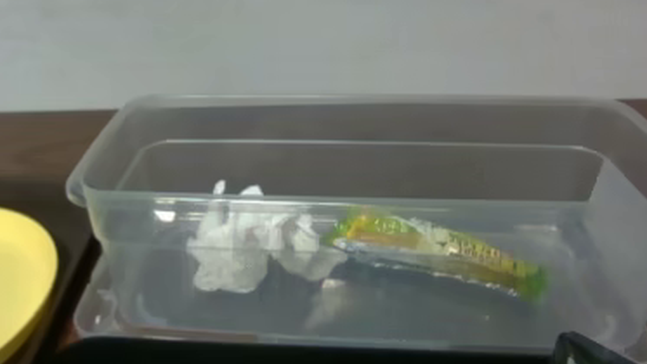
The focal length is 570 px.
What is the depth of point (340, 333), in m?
0.31
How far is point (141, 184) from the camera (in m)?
0.36
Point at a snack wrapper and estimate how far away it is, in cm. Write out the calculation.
Pixel: (389, 241)
Edge pixels: (432, 272), (442, 227)
Span in pixels = √((442 − 432)² + (272 − 227)²) = 46 px
Physical span ≈ 2.5 cm
Depth = focal length × physical span ÷ span in pixels = 570 × 2.5 ÷ 46 = 31.0 cm
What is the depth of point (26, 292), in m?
0.35
